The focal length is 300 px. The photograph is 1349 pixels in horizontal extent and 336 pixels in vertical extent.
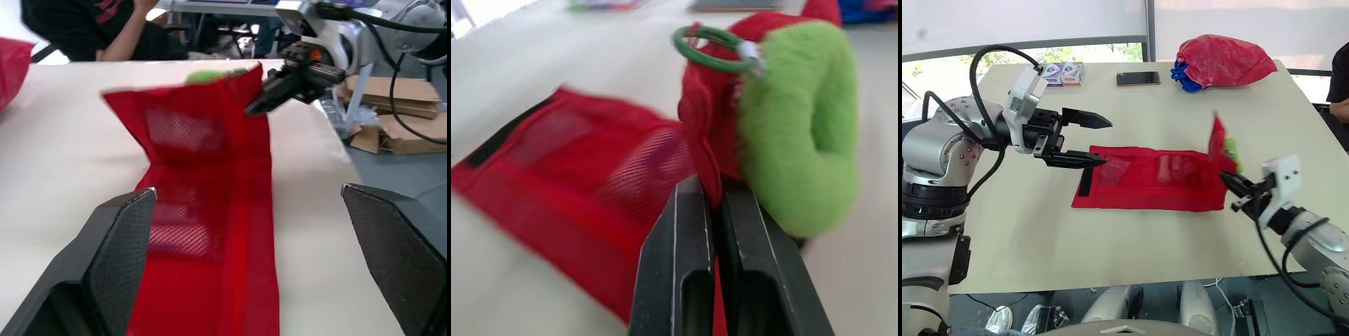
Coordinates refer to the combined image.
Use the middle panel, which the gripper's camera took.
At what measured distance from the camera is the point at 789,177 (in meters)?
0.080

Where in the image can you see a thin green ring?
(716, 46)

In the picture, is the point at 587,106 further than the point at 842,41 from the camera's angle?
Yes

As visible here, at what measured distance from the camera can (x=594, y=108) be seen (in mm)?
338

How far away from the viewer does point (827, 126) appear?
0.103 meters

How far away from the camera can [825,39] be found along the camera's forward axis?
8.6cm

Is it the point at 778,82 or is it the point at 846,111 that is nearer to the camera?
the point at 778,82

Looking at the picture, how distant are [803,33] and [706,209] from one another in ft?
0.188

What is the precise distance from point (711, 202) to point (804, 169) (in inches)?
1.12

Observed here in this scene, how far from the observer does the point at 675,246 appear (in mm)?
62

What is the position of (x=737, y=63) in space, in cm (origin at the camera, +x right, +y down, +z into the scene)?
(1.5, -2.5, 7.0)

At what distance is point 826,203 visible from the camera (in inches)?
3.48

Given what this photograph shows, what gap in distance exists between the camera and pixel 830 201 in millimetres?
90

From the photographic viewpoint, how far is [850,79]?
0.099 metres

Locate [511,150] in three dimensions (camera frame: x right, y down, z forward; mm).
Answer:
(-174, -19, 318)

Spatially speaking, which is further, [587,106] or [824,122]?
[587,106]

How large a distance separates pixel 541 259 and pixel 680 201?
19.2cm

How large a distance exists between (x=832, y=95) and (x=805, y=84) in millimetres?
27
